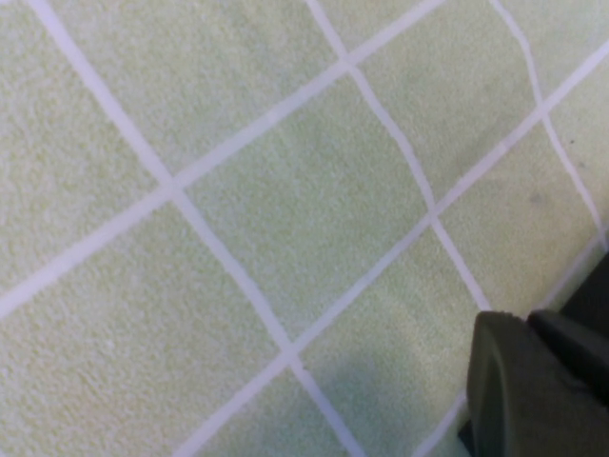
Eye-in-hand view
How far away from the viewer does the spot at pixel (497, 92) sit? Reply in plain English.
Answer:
The spot at pixel (497, 92) sits 5.7 inches from the camera.
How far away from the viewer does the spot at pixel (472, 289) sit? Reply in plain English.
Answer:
The spot at pixel (472, 289) sits 5.5 inches from the camera.
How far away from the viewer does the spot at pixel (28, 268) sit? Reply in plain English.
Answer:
The spot at pixel (28, 268) sits 3.7 inches from the camera.
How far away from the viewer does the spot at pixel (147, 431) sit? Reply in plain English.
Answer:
The spot at pixel (147, 431) sits 4.0 inches from the camera.
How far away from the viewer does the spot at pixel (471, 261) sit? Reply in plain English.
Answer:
The spot at pixel (471, 261) sits 5.5 inches from the camera.
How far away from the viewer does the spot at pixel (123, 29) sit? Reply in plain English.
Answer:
The spot at pixel (123, 29) sits 4.0 inches from the camera.
